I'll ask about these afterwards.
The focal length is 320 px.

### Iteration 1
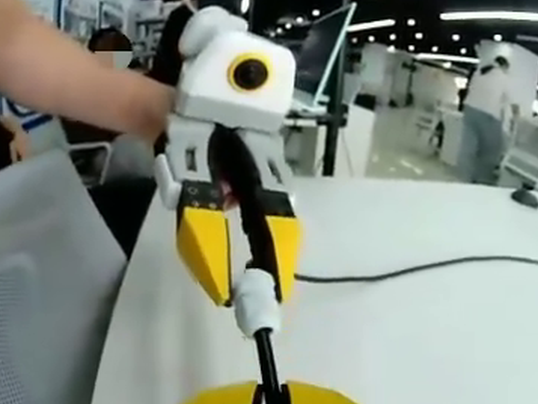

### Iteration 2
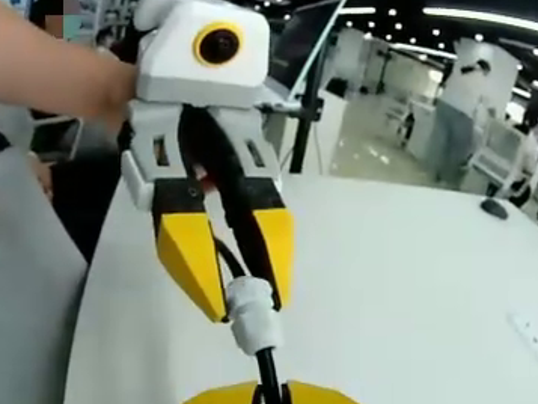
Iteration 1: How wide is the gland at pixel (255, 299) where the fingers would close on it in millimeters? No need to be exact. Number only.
20
